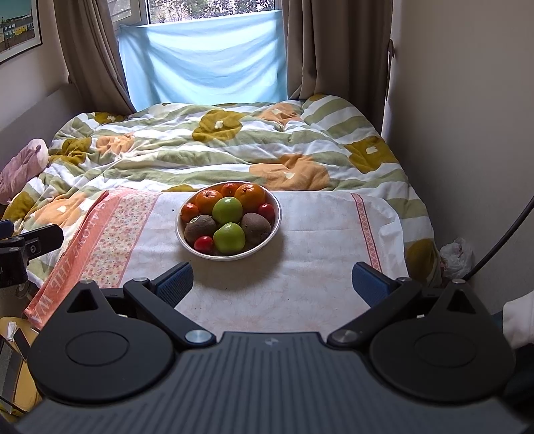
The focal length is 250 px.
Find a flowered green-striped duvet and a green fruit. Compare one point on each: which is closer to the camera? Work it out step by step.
Flowered green-striped duvet: pixel (316, 144), depth ~ 96.9 cm
Green fruit: pixel (229, 240), depth ~ 39.9 cm
Compare the depths: 39.9 < 96.9
Closer to the camera: green fruit
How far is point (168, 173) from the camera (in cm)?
94.6
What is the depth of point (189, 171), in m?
0.942
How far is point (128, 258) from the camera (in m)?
0.423
